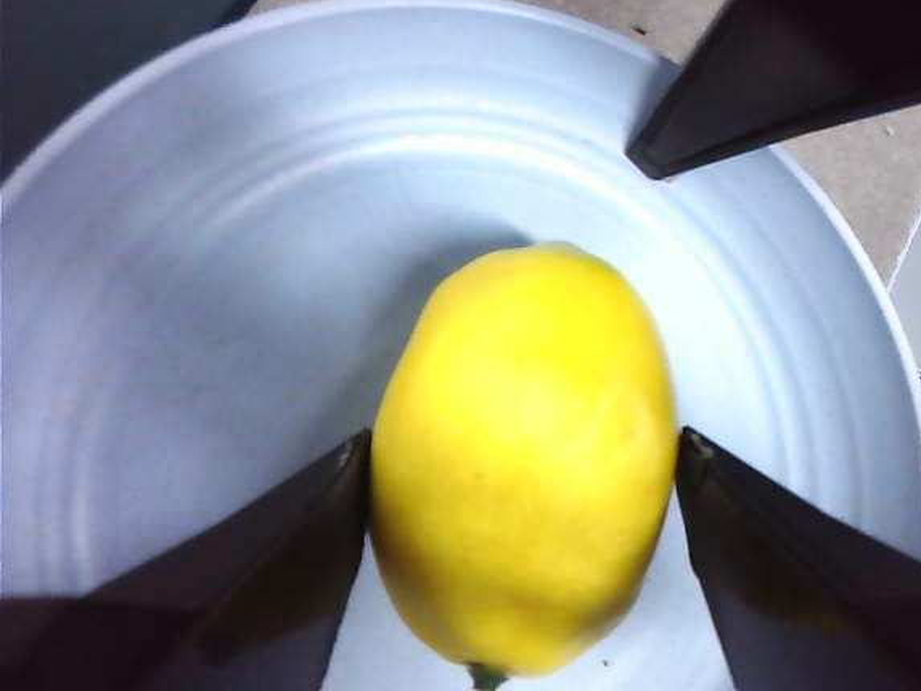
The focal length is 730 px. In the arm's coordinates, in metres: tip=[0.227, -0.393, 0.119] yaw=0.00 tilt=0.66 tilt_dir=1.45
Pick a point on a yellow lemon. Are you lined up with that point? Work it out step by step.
Yellow lemon: at (523, 452)
Where the gripper would land if it went straight down: (526, 453)
Offset right in the picture ≈ -0.003 m
Offset up in the picture ≈ -0.004 m
Picture right, in the arm's axes = (cos(yaw), sin(yaw)) = (cos(0.00), sin(0.00)) = (1.000, 0.000)
Picture up, in the arm's axes = (-sin(yaw), cos(yaw)) = (0.000, 1.000)
Move = offset right × picture right + offset up × picture up = -0.003 × (1.000, 0.000) + (-0.004) × (0.000, 1.000) = (-0.003, -0.004) m
New position = tip + move = (0.227, -0.393) + (-0.003, -0.004) = (0.224, -0.397) m
Distance to move = √((-0.003)² + (-0.004)²) = 0.005 m
Lined up (within 0.02 m)? 0.005 < 0.02, so yes
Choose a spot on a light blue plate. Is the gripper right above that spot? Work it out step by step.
Light blue plate: at (211, 241)
Where the gripper would land if it went straight down: (526, 453)
Offset right in the picture ≈ -0.073 m
Offset up in the picture ≈ 0.055 m
Picture right, in the arm's axes = (cos(yaw), sin(yaw)) = (cos(0.00), sin(0.00)) = (1.000, 0.000)
Picture up, in the arm's axes = (-sin(yaw), cos(yaw)) = (0.000, 1.000)
Move = offset right × picture right + offset up × picture up = -0.073 × (1.000, 0.000) + 0.055 × (0.000, 1.000) = (-0.073, 0.055) m
New position = tip + move = (0.227, -0.393) + (-0.073, 0.055) = (0.154, -0.338) m
Distance to move = √((-0.073)² + 0.055²) = 0.091 m
Lined up (within 0.02 m)? 0.091 ≥ 0.02, so no
